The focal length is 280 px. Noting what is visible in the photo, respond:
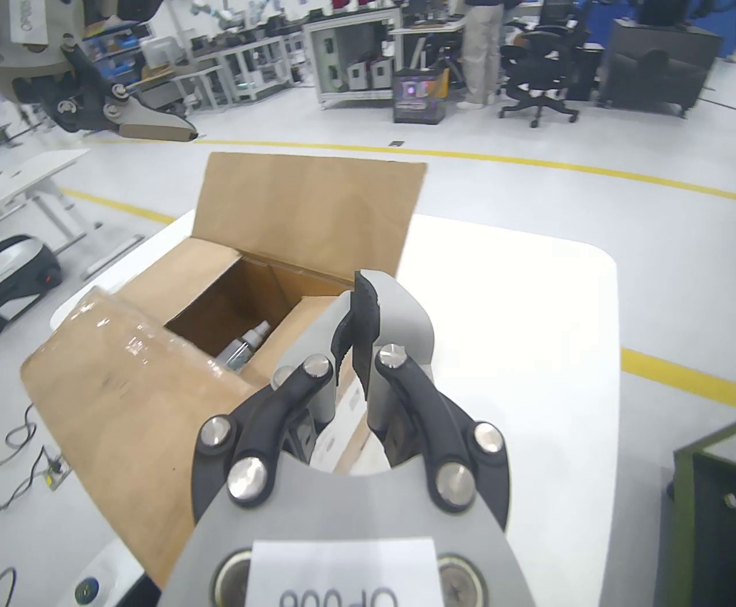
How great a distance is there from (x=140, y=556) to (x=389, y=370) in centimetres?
18.9

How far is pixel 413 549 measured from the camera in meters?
0.047

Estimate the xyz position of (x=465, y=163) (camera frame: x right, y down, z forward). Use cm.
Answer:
(80.0, -93.3, 192.5)

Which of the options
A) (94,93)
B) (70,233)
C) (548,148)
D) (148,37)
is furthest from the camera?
(148,37)

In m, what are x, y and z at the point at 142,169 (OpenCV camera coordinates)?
(-2.417, -1.435, 3.089)

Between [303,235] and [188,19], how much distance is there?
6293 millimetres

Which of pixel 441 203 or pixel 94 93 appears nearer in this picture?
pixel 94 93

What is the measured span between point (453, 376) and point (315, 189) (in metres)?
0.278

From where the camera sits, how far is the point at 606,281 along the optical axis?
1.283 feet

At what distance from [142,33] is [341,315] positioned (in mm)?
6875

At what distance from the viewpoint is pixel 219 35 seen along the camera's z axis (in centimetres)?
395.6

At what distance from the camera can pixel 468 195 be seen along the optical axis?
1.671m

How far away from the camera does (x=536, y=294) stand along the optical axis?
40.2 centimetres

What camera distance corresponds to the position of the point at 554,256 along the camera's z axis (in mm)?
444

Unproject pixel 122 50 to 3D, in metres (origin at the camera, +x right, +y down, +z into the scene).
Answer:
(-3.694, -3.932, 4.046)

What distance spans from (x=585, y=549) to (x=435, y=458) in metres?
0.312

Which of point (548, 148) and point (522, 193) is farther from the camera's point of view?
point (548, 148)

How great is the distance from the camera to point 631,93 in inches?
81.33

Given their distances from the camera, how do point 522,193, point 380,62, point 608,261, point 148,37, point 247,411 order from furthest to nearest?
point 148,37
point 380,62
point 522,193
point 608,261
point 247,411

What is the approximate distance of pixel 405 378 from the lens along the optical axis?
8.0 cm

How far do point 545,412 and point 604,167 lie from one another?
214.7 centimetres

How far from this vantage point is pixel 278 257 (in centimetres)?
30.9

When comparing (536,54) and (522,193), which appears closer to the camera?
(522,193)
